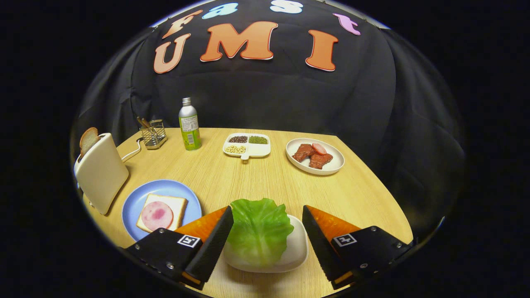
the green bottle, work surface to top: 192 mm
